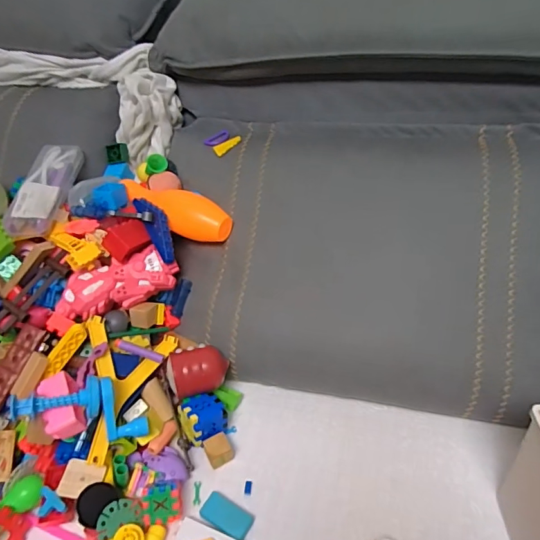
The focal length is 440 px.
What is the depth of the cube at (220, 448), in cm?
58.8
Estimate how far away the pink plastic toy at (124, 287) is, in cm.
63.5
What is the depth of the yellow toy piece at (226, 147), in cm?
72.5
